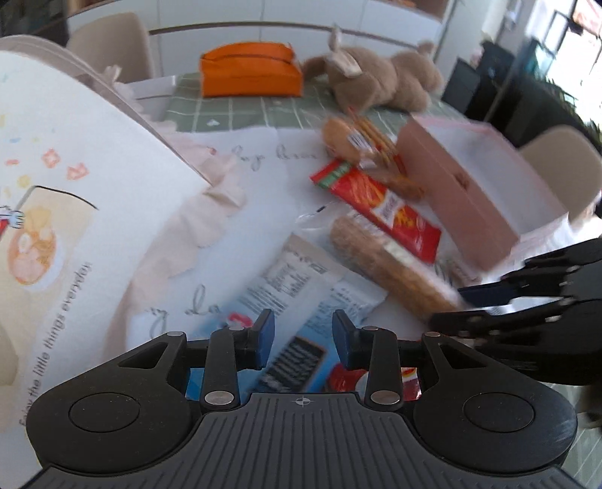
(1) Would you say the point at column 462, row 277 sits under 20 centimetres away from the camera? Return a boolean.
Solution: false
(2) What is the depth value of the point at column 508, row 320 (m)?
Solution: 0.116
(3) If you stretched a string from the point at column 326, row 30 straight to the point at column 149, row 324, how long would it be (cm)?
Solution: 125.4
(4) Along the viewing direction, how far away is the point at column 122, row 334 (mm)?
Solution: 162
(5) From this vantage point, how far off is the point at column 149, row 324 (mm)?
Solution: 179
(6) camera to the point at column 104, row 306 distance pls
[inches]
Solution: 6.0
